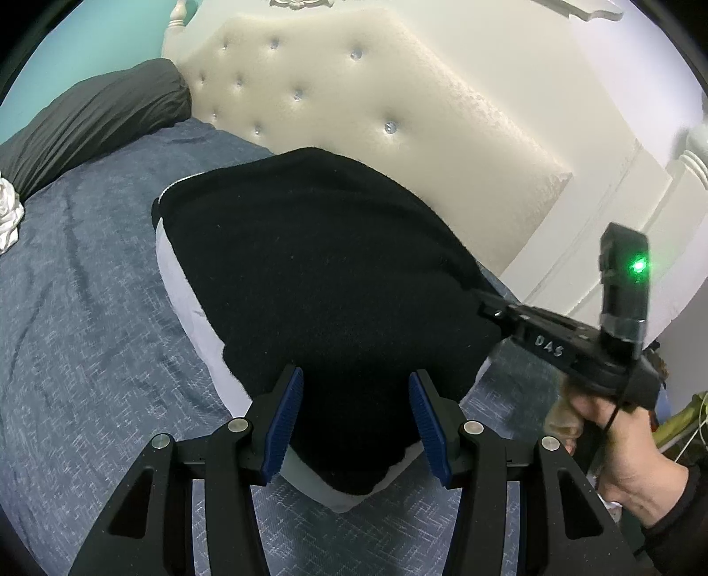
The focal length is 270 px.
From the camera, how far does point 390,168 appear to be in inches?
14.72

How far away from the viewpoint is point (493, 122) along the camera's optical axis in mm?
258

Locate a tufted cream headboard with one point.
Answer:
[354,89]

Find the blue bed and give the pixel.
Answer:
(89, 310)

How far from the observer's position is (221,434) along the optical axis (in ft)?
0.217

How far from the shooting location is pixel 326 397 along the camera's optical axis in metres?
0.123

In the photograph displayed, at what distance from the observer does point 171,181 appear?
0.382 metres

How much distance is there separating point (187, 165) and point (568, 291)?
2.339 ft

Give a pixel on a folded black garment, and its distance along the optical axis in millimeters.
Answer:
(319, 266), 170 millimeters

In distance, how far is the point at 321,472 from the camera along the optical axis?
0.113 m

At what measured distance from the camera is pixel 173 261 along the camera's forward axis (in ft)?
0.611

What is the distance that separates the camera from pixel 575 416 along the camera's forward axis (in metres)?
0.140

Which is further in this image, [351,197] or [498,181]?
[498,181]

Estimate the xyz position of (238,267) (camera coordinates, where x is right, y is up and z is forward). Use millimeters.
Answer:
(-77, 21, 166)

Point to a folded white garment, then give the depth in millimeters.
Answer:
[186,284], 173 millimeters

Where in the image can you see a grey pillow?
(89, 120)

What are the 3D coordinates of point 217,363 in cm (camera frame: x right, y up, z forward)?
(-8.3, -3.9, 14.7)

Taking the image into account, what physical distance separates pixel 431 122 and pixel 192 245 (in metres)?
0.327

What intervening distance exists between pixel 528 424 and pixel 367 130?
17.81 inches

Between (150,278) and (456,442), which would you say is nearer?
(456,442)

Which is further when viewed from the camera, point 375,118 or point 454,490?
point 375,118

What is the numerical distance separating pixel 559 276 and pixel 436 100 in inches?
12.01
